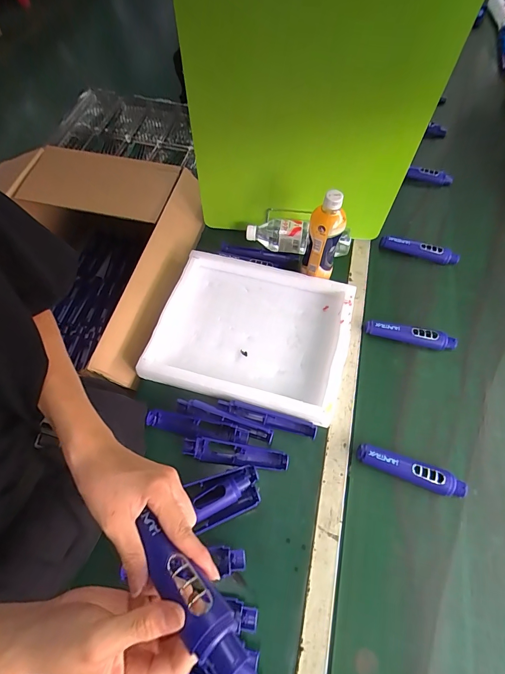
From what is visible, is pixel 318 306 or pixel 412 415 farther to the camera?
pixel 318 306

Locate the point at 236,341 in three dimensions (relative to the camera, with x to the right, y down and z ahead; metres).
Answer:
(-0.031, 0.008, 0.677)

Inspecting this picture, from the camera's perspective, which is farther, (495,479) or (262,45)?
(495,479)

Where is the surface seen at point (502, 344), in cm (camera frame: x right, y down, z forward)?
(49.0, 1.4, 68.9)

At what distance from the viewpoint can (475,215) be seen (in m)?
0.849

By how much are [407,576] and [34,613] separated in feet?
1.566

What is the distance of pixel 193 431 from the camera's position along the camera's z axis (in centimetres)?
60.7

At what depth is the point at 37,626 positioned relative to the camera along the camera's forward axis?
0.874 feet

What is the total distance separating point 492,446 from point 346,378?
0.264m

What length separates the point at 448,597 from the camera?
49.8 centimetres

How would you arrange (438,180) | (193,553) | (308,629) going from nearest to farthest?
1. (193,553)
2. (308,629)
3. (438,180)

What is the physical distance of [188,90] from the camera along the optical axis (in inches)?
24.27

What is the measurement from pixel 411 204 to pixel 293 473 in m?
0.741

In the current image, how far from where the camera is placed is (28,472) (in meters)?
0.382

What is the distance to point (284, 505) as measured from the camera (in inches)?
22.02

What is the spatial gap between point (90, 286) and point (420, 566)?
1.015m

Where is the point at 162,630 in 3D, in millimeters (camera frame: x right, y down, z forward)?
(-66, 214, 256)

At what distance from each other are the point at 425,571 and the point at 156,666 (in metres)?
0.416

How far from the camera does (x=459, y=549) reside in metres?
0.525

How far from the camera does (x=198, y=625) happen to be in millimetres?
260

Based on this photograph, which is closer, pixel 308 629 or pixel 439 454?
pixel 308 629

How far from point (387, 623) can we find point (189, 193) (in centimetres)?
88.2

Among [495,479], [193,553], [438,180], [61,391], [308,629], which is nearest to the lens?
[193,553]
